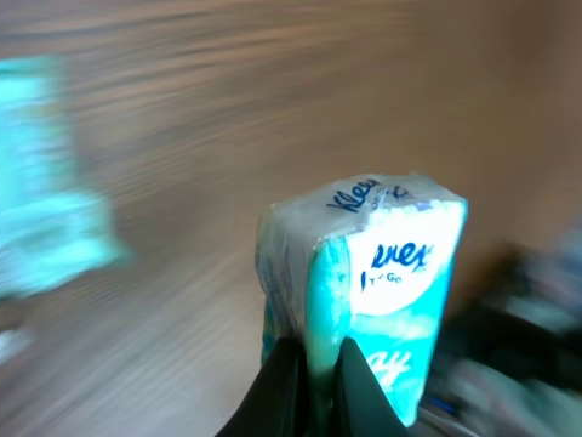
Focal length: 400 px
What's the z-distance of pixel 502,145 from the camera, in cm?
45.1 centimeters
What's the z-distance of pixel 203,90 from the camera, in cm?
26.7 centimeters
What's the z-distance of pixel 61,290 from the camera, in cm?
24.1 centimeters
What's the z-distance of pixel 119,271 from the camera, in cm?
25.6 centimeters
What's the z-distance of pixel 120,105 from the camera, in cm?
24.4 centimeters
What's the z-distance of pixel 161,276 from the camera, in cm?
27.0 centimeters
